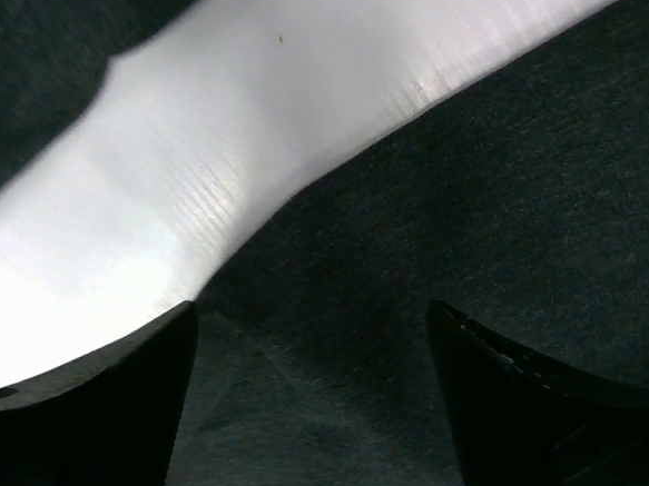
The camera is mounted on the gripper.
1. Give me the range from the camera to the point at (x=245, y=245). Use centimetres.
15.7 cm.
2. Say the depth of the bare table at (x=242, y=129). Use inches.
5.7 in.
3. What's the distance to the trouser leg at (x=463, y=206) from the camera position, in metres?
0.147 m.
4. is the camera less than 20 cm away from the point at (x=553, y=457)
Yes.
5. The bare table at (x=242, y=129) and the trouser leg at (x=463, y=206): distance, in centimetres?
7.8 cm.
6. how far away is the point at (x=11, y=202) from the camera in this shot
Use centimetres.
16.2 cm.
